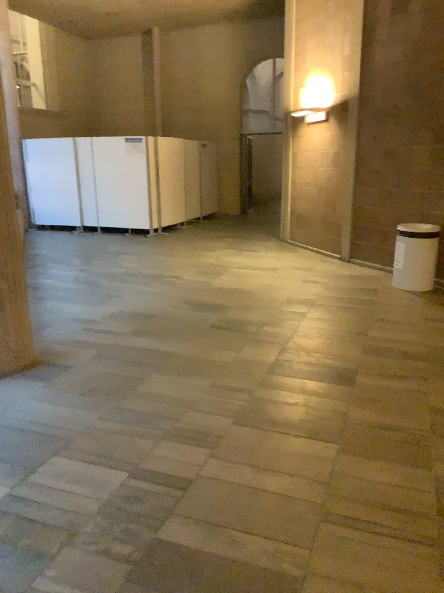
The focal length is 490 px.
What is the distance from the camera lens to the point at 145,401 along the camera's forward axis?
3.08m

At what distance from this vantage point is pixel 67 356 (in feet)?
12.3

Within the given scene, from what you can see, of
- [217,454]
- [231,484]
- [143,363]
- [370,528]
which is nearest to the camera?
[370,528]

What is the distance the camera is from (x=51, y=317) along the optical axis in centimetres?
462

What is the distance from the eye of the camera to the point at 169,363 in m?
3.63

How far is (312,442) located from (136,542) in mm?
1074

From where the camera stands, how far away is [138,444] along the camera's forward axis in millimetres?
2596

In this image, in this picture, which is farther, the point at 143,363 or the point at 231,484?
the point at 143,363

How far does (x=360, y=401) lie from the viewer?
307 cm

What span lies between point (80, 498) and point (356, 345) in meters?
2.53

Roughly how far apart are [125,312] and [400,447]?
2.95 meters

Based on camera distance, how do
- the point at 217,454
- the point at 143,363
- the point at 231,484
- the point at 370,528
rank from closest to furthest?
the point at 370,528, the point at 231,484, the point at 217,454, the point at 143,363

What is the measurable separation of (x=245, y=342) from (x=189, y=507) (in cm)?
200

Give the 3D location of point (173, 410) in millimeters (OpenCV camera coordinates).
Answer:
(-287, 722, 2965)

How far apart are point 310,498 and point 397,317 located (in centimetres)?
286

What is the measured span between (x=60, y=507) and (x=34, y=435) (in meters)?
0.67

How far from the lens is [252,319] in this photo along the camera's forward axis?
4562 mm

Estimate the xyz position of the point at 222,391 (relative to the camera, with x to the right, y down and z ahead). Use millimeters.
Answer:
(6, 658, 3199)

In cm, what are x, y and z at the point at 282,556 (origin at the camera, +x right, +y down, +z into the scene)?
(23, 100, 185)

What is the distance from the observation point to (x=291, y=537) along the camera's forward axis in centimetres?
195

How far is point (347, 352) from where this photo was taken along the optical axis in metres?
3.84

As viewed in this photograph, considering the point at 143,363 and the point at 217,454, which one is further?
the point at 143,363
